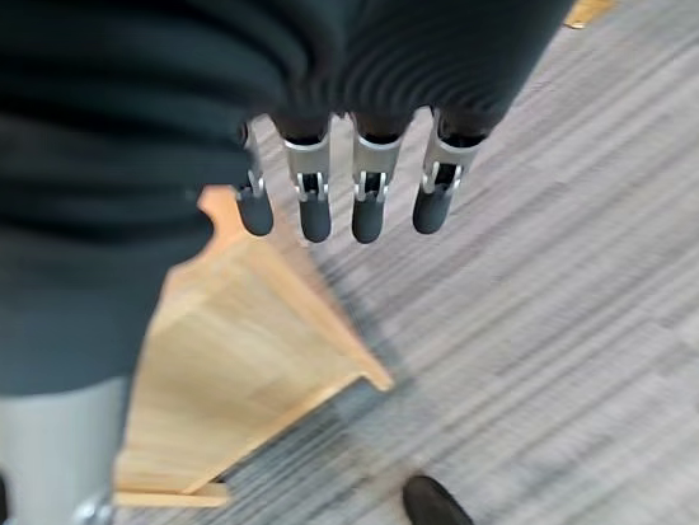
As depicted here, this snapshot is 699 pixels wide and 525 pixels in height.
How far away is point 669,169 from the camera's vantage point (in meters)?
0.69

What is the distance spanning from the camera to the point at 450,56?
79 millimetres

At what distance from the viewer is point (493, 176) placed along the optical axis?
782 millimetres

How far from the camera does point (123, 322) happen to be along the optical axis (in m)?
0.06

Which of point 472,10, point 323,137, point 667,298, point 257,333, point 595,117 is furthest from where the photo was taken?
point 595,117

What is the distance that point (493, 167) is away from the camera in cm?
79.2

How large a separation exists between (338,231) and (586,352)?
0.47m

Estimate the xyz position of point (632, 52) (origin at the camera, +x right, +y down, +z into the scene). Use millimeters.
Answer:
(538, -397, 826)

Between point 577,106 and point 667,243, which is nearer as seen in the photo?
point 667,243

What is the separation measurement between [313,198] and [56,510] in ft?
0.51

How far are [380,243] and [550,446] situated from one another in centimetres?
42.8

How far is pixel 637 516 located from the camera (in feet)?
1.65

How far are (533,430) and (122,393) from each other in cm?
62.2

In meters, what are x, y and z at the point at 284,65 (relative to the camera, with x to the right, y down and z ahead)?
(-0.010, -0.031, 0.066)

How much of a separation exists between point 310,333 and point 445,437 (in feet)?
0.94

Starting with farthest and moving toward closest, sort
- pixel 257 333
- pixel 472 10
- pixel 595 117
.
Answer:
pixel 595 117 → pixel 257 333 → pixel 472 10

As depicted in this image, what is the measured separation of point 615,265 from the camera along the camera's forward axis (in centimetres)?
64.2

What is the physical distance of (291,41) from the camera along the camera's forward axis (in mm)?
63

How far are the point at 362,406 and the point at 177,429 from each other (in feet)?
0.94

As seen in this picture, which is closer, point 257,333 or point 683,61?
point 257,333

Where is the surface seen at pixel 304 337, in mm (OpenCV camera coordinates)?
(-53, 88, 460)

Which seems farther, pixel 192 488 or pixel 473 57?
pixel 192 488

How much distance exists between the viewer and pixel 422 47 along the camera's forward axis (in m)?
0.07
